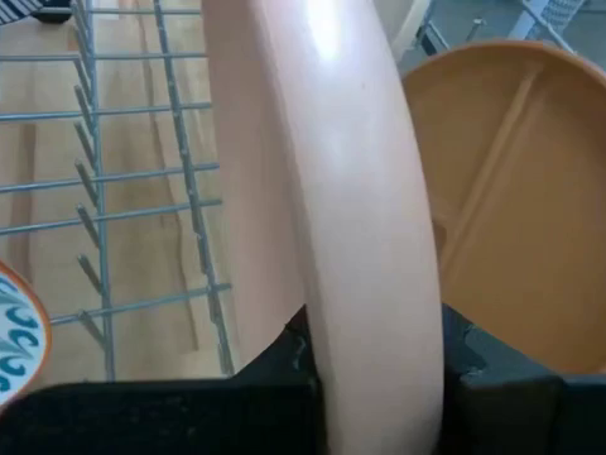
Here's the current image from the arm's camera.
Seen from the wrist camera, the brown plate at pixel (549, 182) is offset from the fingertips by 3.1 in right.
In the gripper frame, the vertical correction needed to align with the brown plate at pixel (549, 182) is 0.4 in up.
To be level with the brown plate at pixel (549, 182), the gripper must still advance 2.9 in.
